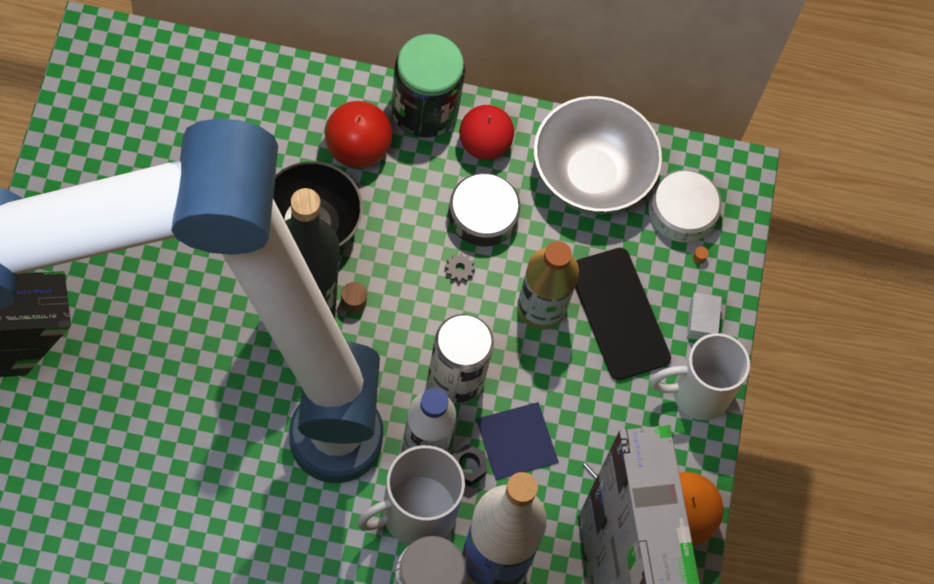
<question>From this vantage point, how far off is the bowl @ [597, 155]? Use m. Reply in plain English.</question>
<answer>Its depth is about 2.41 m.</answer>
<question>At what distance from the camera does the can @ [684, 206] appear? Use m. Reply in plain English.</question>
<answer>It's roughly 2.36 m from the lens.</answer>
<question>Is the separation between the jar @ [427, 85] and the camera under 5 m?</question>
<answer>Yes.</answer>
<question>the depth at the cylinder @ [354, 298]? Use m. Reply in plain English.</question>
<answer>It's 2.29 m away.</answer>
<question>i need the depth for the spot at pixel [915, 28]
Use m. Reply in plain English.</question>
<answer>3.34 m.</answer>
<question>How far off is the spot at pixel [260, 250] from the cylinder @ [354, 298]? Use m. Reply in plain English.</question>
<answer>~0.59 m</answer>
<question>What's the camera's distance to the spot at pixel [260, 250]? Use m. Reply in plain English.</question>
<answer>It's roughly 1.70 m from the lens.</answer>
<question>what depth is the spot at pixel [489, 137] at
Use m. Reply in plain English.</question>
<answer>I'd say 2.35 m.</answer>
